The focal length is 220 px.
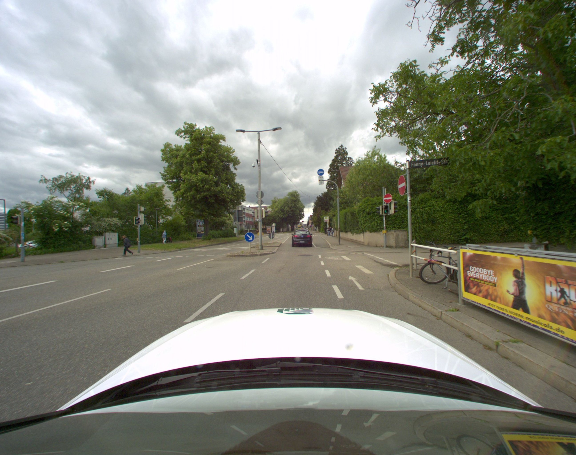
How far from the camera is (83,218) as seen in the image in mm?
19140

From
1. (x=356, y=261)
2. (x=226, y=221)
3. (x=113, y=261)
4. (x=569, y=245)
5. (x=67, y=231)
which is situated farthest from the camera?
(x=226, y=221)

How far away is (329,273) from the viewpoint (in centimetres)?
728

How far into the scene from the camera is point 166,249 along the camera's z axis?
18.9 metres

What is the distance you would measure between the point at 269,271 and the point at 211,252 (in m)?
9.37

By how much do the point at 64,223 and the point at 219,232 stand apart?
23.6 m

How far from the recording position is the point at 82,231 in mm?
18523

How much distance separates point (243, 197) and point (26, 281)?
2320cm

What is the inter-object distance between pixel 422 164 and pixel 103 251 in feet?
75.9

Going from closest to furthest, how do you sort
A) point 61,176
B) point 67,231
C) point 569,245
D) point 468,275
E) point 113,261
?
point 468,275 < point 569,245 < point 113,261 < point 67,231 < point 61,176

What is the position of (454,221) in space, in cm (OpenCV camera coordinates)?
(1054, -28, 1395)

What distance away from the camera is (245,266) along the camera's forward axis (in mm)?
9081

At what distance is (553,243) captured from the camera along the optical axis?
452cm

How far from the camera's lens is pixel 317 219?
6619 cm

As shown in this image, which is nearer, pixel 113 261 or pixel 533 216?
pixel 533 216

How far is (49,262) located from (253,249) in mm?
12518

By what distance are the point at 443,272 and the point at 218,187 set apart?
24.3m

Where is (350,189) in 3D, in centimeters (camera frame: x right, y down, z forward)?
(545, -334, 1999)

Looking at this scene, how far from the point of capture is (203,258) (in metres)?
12.4

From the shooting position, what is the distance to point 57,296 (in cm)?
547

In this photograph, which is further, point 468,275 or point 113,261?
point 113,261

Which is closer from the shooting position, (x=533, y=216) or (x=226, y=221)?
(x=533, y=216)

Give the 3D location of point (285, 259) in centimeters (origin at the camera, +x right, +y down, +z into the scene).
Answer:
(-34, 164, 1075)
